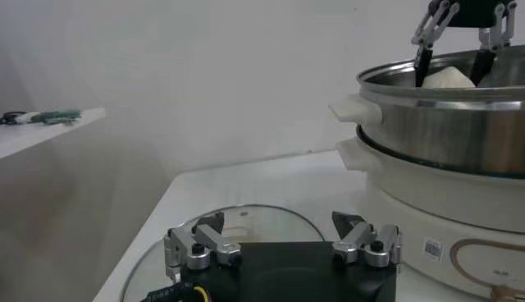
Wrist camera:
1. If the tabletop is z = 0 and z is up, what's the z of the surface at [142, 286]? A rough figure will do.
0 cm.
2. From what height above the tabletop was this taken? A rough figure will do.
28 cm.
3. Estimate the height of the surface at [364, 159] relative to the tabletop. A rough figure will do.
14 cm.
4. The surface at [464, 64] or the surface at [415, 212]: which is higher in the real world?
The surface at [464, 64].
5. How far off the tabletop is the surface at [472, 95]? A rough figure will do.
22 cm.
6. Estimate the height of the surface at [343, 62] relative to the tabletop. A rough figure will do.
21 cm.
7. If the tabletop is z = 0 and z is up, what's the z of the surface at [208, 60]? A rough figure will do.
27 cm.
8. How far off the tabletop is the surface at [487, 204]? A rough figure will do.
12 cm.
